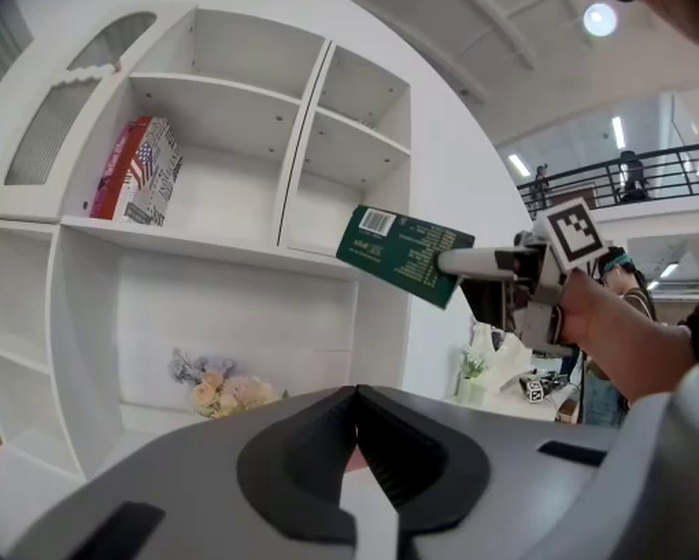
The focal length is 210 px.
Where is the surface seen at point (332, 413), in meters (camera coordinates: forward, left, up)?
(0.078, 0.008, -0.057)

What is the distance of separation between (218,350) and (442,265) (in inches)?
22.50

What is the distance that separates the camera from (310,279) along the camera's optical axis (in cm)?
61.6

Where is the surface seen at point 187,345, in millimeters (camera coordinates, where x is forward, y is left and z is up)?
(455, 433, -168)

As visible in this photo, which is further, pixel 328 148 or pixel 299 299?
pixel 299 299

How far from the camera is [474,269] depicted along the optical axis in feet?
0.616

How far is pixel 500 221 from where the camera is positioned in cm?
120.1

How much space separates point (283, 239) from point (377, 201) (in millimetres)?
373

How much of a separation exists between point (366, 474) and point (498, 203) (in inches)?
64.16

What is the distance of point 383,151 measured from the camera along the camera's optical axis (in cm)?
48.6

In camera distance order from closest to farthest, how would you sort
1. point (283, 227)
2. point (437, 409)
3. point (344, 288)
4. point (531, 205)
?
point (437, 409) < point (283, 227) < point (344, 288) < point (531, 205)

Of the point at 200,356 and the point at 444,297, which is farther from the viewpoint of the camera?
the point at 200,356

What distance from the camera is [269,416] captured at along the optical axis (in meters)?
0.069

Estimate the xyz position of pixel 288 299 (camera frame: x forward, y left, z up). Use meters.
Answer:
(0.584, 0.177, -0.057)

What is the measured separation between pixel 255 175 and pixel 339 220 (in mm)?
290

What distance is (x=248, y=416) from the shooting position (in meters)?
0.067

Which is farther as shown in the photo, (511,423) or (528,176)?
(528,176)

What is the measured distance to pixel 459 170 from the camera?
995 millimetres

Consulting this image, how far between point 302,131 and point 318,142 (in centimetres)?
12.6

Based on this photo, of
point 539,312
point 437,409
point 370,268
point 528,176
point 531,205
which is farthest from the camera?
point 528,176

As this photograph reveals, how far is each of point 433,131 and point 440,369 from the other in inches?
47.56

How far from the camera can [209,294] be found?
1.614 ft

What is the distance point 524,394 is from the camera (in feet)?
2.728
